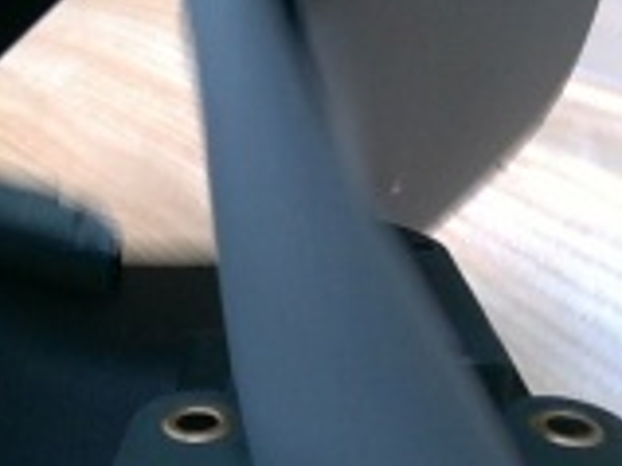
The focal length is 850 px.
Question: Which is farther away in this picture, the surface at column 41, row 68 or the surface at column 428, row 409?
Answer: The surface at column 41, row 68.

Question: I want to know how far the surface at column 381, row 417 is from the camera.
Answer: Around 69 mm.

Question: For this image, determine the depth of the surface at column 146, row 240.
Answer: Around 347 mm.

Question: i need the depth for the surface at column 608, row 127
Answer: Around 279 mm.

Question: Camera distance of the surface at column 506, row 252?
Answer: Around 266 mm.

